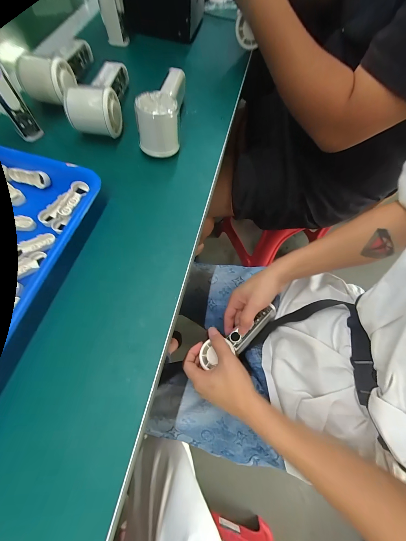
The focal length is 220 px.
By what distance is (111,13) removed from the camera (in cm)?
40.3

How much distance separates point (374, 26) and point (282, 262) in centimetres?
41.9

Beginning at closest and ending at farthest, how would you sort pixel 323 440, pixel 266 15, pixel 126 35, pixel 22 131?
pixel 323 440 < pixel 22 131 < pixel 126 35 < pixel 266 15

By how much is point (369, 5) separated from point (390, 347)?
0.526 metres

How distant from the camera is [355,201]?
0.528 meters

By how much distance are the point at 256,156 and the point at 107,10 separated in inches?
16.17

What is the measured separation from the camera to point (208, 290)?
46.7 cm

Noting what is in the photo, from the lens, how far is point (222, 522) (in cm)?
61.6

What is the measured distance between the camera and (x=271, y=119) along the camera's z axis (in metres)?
0.542

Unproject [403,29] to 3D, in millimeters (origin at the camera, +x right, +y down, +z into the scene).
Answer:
(250, -302, 275)

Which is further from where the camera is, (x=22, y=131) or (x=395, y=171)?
(x=395, y=171)

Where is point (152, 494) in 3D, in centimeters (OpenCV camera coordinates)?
(-10.0, 44.1, 43.3)

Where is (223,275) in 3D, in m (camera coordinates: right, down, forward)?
(0.043, 0.011, 0.469)

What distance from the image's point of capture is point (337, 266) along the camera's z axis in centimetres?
34.9

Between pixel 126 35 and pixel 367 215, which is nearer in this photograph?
pixel 367 215

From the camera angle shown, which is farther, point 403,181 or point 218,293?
point 218,293

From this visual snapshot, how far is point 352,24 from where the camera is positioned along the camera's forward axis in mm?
371

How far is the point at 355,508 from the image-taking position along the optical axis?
8.25 inches

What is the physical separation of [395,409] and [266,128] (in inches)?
23.73

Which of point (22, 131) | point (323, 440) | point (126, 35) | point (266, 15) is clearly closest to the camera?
point (323, 440)

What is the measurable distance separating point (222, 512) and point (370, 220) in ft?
2.846

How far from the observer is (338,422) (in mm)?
290

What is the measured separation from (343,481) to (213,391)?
155 mm
